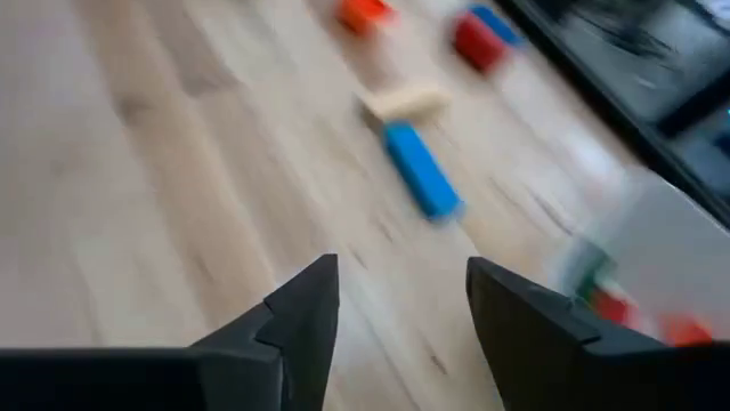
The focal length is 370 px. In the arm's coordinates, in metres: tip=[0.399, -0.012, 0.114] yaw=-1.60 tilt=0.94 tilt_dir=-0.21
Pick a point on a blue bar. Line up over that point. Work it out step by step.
Blue bar: pixel (423, 171)
Where the gripper would land: (339, 348)
Offset right in the image ≈ 0.052 m
Offset up in the image ≈ 0.118 m
Image right, in the arm's axes = (cos(yaw), sin(yaw)) = (cos(-1.60), sin(-1.60)) = (-0.029, -1.000)
Image up, in the arm's axes = (-sin(yaw), cos(yaw)) = (1.000, -0.029)
Move = offset right · image right + offset up · image up = 0.052 · (-0.029, -1.000) + 0.118 · (1.000, -0.029) = (0.116, -0.055) m
Goal = tip + move = (0.399, -0.012) + (0.116, -0.055) = (0.515, -0.067) m
Length of the move = √(0.116² + (-0.055)²) = 0.128 m
Lined up before the move (within 0.02 m)? 0.128 ≥ 0.02, so no
